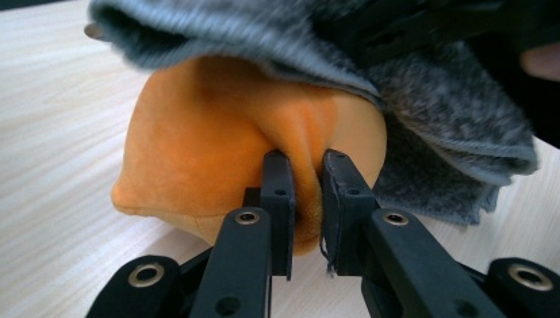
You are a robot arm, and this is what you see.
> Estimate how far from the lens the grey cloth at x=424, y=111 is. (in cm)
12.4 centimetres.
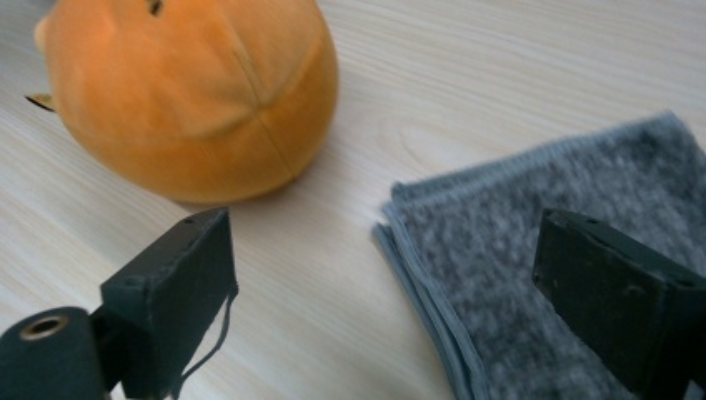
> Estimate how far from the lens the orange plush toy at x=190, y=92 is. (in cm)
12.6 centimetres.
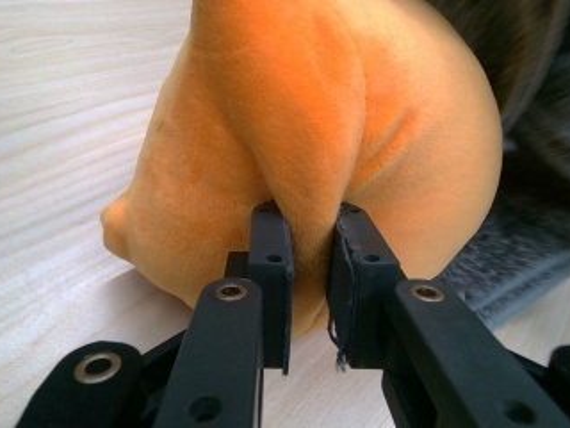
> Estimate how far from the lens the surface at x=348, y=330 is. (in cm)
7.6 centimetres.
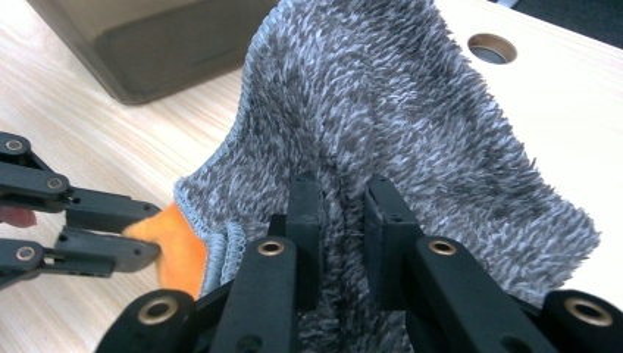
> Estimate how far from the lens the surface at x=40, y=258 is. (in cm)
12.0 centimetres.
